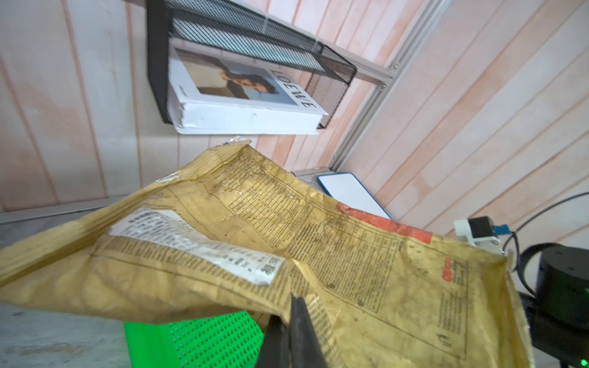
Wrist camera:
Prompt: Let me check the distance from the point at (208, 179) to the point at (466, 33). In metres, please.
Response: 0.746

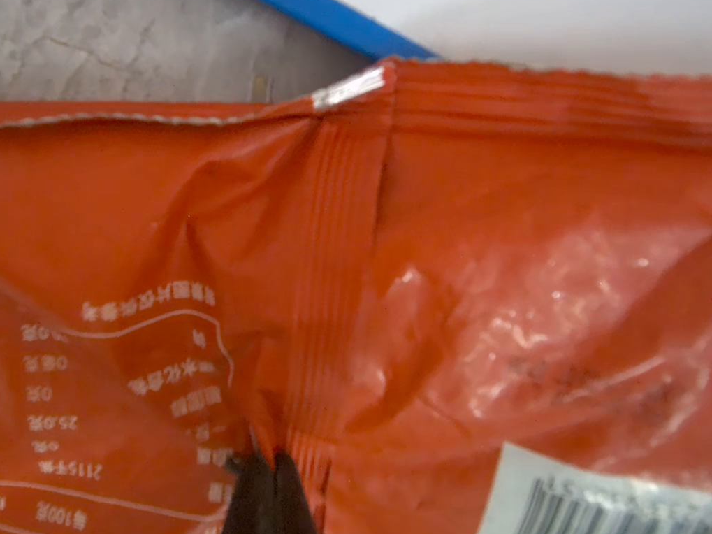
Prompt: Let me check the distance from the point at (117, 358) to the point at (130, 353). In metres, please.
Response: 0.003

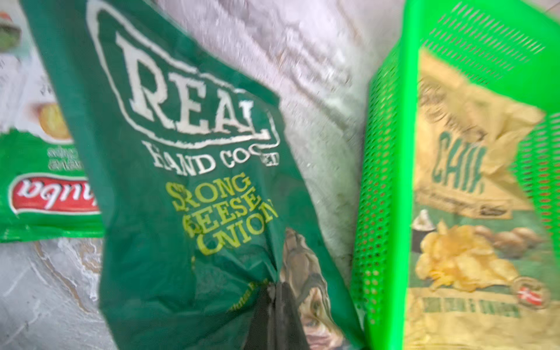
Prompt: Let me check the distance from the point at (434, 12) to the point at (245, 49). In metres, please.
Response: 0.193

